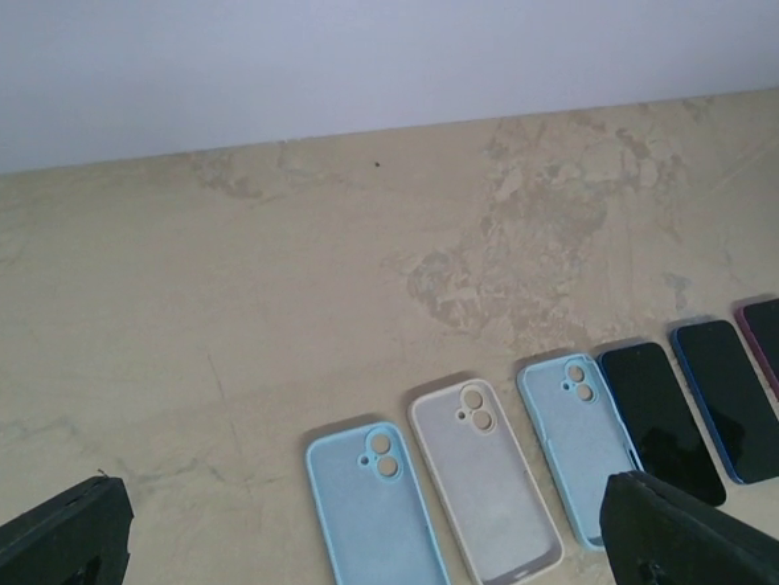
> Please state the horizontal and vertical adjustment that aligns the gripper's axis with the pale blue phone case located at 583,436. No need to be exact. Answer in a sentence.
The gripper should go 19 centimetres right and 20 centimetres down.
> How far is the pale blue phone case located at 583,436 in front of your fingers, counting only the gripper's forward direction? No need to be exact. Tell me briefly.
Close to 28 centimetres.
